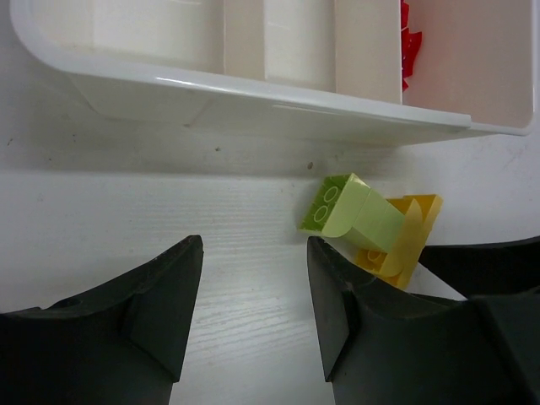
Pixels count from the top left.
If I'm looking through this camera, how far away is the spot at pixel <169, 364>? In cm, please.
Approximately 10.2 cm.
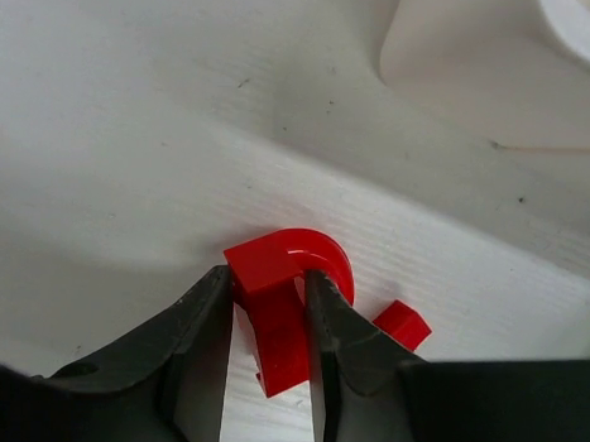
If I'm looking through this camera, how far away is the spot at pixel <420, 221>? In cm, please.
Approximately 17.4 cm.
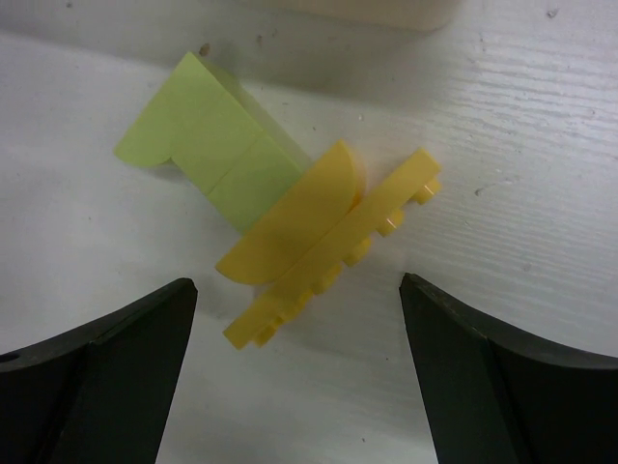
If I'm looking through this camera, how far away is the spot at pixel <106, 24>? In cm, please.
Approximately 16.5 cm.
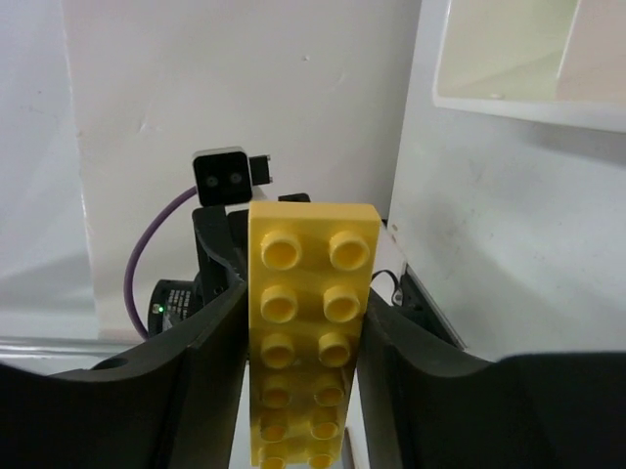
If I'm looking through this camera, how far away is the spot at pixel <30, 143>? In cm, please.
Approximately 68.6 cm.
